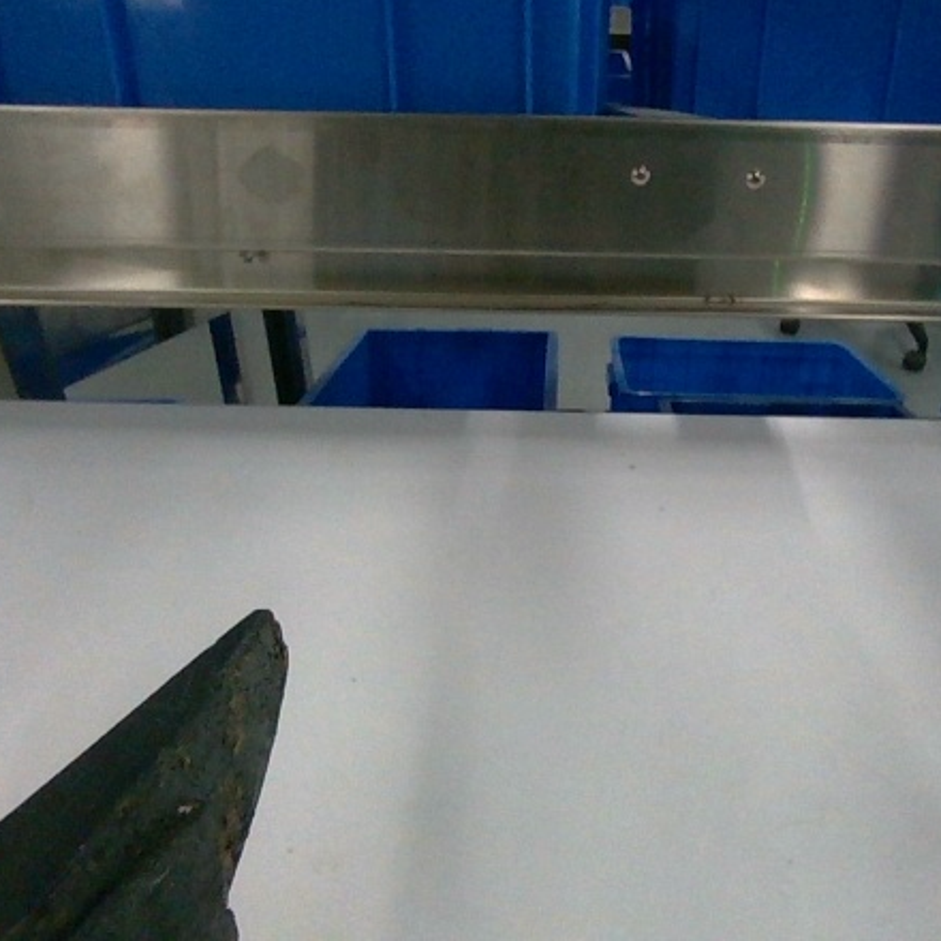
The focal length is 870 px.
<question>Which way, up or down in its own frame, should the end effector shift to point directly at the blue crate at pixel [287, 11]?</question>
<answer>up</answer>
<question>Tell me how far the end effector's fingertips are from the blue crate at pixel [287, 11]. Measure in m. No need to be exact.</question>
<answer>0.41m</answer>
